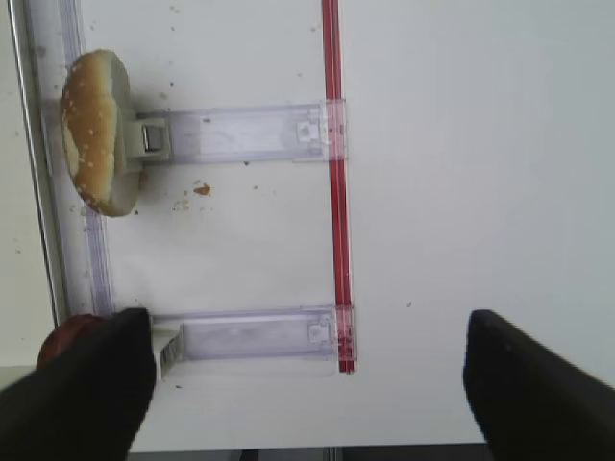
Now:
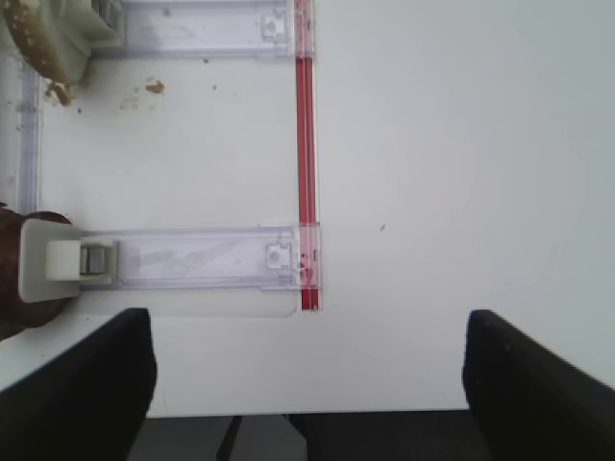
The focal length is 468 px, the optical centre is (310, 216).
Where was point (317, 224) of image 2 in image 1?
[352, 307]
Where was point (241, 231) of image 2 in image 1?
[286, 313]
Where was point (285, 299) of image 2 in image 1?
[325, 364]
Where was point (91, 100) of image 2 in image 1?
[147, 203]
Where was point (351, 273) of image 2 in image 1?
[379, 344]
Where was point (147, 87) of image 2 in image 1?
[195, 190]
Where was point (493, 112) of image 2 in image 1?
[512, 205]
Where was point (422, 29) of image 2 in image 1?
[449, 126]
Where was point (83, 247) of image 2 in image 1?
[162, 355]
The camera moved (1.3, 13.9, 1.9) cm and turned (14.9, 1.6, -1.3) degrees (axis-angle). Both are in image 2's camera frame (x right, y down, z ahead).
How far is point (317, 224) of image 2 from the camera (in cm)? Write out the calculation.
Same point in image 1: (352, 307)
Lens distortion: small
With the camera's turn undone = (352, 307) rotated by (-14.9, -1.6, 1.3) degrees = (338, 444)
Shift in y = 444 - 224 = 220 px
Pixels from centre = 444 - 216 = 228 px
Depth = (focal length * move down - pixels from centre * move ahead) / shift = (468 * 13.9 - 228 * 1.9) / 220 = (6505.2 - 433.2) / 220 = 6072 / 220 = 27.6 cm
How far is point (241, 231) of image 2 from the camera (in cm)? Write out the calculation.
Same point in image 1: (286, 313)
Lens distortion: small
With the camera's turn undone = (286, 313) rotated by (-14.9, -1.6, 1.3) degrees = (266, 450)
Shift in y = 450 - 231 = 219 px
Pixels from centre = 450 - 216 = 234 px
Depth = (focal length * move down - pixels from centre * move ahead) / shift = (468 * 13.9 - 234 * 1.9) / 219 = (6505.2 - 444.6) / 219 = 6060.6 / 219 = 27.7 cm
